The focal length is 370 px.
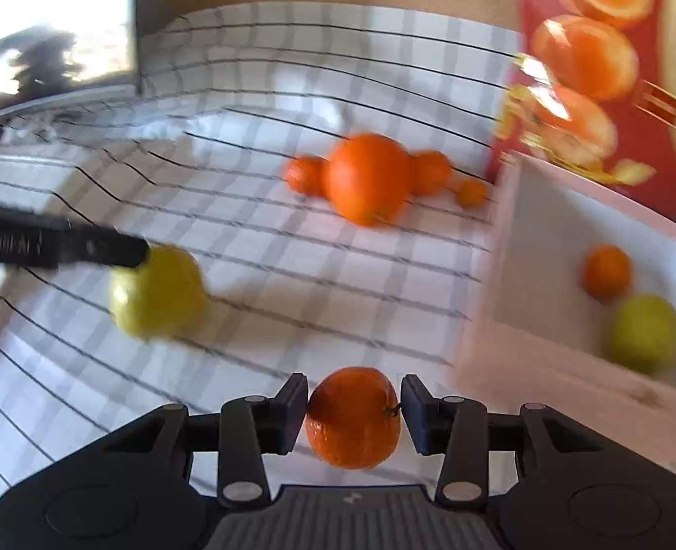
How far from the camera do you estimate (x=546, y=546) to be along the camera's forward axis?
3.7cm

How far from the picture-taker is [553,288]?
0.849ft

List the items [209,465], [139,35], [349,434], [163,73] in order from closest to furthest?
[349,434]
[209,465]
[139,35]
[163,73]

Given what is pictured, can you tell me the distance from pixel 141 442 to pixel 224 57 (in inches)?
16.87

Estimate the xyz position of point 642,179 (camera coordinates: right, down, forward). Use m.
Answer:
(0.261, -0.088, 0.234)

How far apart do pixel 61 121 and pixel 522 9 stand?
25.78 inches

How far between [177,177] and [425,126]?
265 mm

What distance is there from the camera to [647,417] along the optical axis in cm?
14.2

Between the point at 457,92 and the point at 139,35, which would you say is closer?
the point at 139,35

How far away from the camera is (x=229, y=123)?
376 mm

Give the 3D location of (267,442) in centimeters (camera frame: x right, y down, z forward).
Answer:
(-2.0, 4.6, 9.5)

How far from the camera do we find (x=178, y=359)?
22.0 centimetres

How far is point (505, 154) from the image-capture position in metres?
0.33

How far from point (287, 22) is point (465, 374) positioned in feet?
1.37

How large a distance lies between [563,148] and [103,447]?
35.7 centimetres

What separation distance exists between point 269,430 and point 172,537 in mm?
54

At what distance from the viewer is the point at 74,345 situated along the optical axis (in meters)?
0.22

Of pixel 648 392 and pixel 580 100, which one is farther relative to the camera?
pixel 580 100

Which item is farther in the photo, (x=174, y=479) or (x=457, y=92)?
(x=457, y=92)

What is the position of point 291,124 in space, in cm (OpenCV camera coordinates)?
(-4.9, -15.6, 36.2)

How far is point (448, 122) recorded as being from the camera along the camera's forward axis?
1.174 feet

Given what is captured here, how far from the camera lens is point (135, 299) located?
0.623 feet

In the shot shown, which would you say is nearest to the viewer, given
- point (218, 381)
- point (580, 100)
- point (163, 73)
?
point (218, 381)
